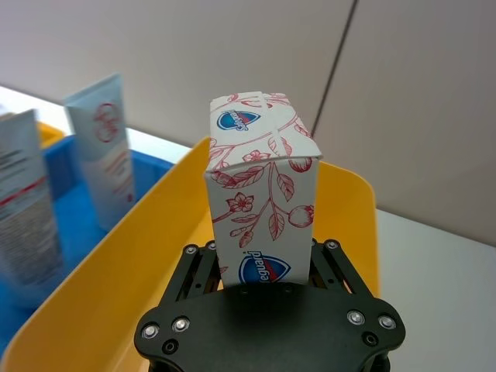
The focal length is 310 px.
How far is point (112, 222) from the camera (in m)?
0.342
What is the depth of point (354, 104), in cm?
41.8
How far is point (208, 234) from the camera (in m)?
0.364
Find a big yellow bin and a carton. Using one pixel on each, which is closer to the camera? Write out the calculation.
Big yellow bin: pixel (140, 256), depth: about 26.1 cm
Carton: pixel (260, 187), depth: about 9.9 cm
Compare the depths: 9.9 < 26.1
Closer: carton
